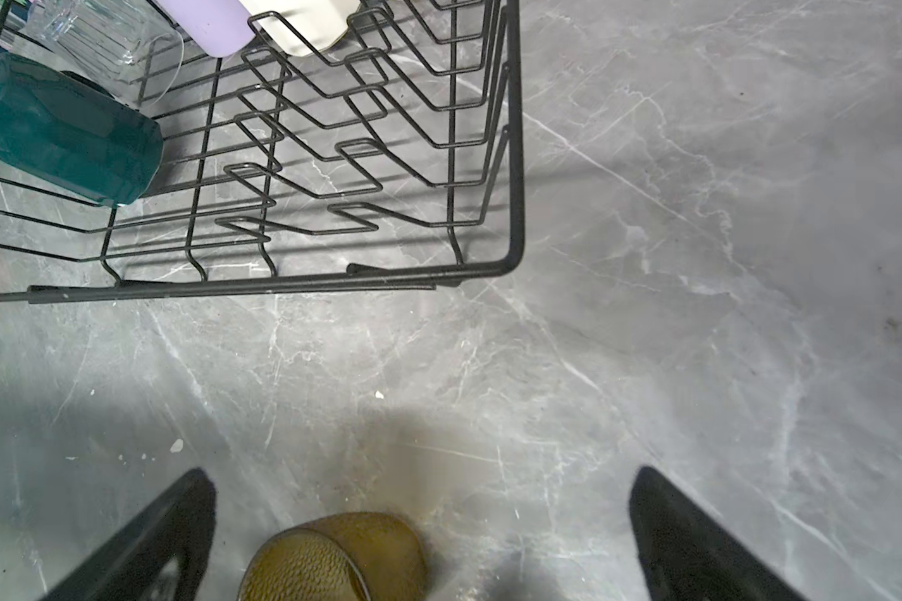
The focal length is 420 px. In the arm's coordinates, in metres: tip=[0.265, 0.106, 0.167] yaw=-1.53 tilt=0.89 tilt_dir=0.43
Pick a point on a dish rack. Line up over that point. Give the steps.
Dish rack: at (340, 176)
Spot straight below the gripper: (531, 445)
Offset right in the image ~ -0.126 m
Offset up in the image ~ 0.172 m
Image right, in the arm's axes = (cos(yaw), sin(yaw)) = (cos(-1.53), sin(-1.53)) = (0.041, -0.999)
Image up, in the arm's axes = (-sin(yaw), cos(yaw)) = (0.999, 0.041)
Move = offset right * image right + offset up * image up = -0.126 * (0.041, -0.999) + 0.172 * (0.999, 0.041) = (0.167, 0.133) m
Goal = tip + move = (0.265, 0.106) + (0.167, 0.133) = (0.432, 0.239) m
Length of the move = sqrt(0.167**2 + 0.133**2) = 0.213 m
Lined up before moving (within 0.02 m)? 0.213 >= 0.02, so no
